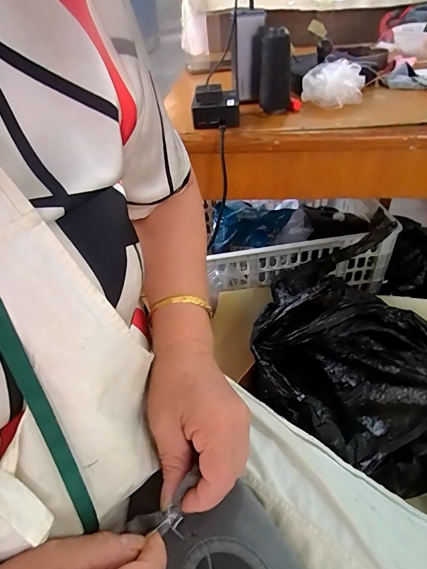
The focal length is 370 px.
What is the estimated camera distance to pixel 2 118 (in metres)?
0.171

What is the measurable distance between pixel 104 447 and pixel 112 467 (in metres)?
0.023

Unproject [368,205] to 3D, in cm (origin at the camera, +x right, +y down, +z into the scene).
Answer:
(41.1, -21.1, 98.5)

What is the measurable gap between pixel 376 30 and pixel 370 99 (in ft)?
1.378

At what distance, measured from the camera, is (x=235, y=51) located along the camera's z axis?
1.984ft

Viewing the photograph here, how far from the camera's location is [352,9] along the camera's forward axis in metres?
0.951

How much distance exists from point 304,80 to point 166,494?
1.996 feet

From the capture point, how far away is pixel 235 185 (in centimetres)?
60.5

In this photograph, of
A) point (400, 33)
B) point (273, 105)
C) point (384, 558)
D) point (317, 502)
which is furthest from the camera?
point (400, 33)

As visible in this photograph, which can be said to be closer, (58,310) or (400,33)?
(58,310)

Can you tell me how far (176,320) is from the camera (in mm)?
323

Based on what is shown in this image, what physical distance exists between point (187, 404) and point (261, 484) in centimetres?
10.3

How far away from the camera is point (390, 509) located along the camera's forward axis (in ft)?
0.957

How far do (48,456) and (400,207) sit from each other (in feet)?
5.052

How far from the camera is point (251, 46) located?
23.46 inches

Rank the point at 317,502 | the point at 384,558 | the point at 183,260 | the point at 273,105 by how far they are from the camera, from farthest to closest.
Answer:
1. the point at 273,105
2. the point at 183,260
3. the point at 317,502
4. the point at 384,558

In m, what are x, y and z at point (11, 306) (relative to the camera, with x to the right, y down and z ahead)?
(-0.092, 0.010, 0.169)

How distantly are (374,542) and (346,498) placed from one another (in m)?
0.032

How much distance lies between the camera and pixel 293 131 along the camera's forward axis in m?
0.548

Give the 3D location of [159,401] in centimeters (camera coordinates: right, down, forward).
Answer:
(-4.1, 9.0, 28.3)

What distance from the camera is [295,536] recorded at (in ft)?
0.913

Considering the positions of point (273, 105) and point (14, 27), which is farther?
point (273, 105)

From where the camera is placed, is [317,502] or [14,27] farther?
[317,502]
